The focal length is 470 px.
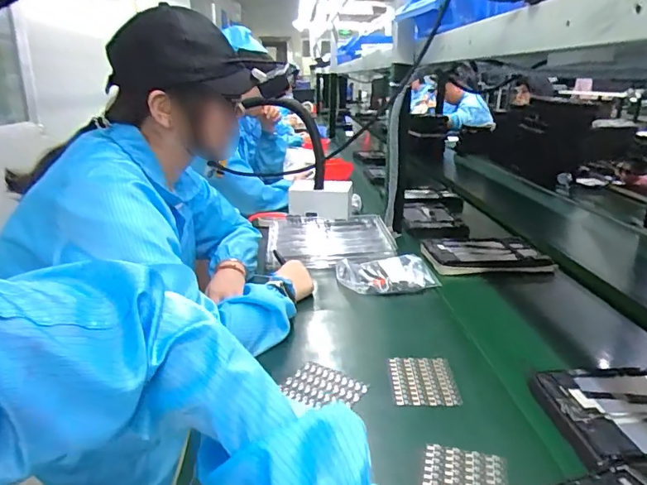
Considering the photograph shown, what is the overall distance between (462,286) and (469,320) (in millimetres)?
123

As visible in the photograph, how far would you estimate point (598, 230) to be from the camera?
1297 mm

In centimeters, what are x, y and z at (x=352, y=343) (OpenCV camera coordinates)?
(4.2, 14.8, 69.6)

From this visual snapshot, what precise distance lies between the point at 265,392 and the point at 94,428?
0.368ft

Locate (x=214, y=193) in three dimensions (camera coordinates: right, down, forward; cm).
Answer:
(-23.1, -10.4, 100.4)

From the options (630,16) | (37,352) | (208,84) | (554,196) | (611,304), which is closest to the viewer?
(37,352)

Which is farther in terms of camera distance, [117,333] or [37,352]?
[117,333]

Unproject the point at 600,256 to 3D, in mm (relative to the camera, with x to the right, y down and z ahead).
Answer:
(723, 36, 1235)

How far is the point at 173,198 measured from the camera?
2.494ft

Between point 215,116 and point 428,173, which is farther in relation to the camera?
point 428,173

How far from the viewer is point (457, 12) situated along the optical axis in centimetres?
85.7

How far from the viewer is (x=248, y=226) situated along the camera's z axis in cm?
104.0

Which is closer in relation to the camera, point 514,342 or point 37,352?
point 37,352

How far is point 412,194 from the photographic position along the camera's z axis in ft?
5.008

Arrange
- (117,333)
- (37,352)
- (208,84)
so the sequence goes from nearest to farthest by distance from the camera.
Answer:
1. (37,352)
2. (117,333)
3. (208,84)

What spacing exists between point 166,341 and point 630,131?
2323 mm

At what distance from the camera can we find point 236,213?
3.407 feet

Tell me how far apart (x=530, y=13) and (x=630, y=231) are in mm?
907

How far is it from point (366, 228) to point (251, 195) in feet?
1.326

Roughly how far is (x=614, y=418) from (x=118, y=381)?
511 millimetres

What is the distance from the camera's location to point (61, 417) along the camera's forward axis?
0.284 m

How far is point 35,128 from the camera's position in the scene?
1877 millimetres

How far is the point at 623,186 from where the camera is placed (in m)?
1.657
